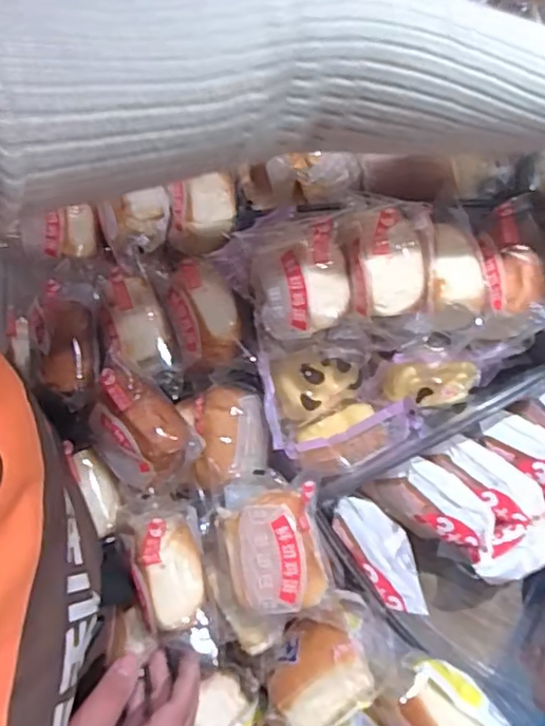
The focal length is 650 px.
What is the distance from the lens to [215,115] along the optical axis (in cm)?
30.0

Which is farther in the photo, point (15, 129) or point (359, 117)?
point (359, 117)

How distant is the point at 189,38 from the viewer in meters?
0.29

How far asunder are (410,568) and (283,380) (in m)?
0.19

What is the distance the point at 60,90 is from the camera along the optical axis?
24.7 centimetres

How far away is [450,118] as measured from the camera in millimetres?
364

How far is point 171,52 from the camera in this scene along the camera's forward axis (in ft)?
0.92

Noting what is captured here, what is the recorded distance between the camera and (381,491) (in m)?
0.61

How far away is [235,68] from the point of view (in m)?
0.30

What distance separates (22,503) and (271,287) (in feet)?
0.85

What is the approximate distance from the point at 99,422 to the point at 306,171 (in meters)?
0.28

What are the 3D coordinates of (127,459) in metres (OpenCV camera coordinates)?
(-0.120, 0.075, 0.548)

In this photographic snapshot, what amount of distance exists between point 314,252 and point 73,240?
0.24m

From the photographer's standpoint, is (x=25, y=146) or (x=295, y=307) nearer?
(x=25, y=146)

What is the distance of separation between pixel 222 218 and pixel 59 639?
36.8cm

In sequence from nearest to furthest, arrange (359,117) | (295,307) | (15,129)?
(15,129) < (359,117) < (295,307)

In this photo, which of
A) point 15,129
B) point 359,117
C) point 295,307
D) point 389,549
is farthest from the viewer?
point 389,549

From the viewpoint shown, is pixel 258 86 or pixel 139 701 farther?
pixel 139 701

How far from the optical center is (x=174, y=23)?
283 millimetres

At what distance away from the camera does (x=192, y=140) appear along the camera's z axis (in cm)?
30.1

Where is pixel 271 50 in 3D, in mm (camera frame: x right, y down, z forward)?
(0, -157, 307)

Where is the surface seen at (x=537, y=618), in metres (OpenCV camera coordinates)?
(0.255, 0.242, 0.668)

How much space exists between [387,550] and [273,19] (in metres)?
0.42
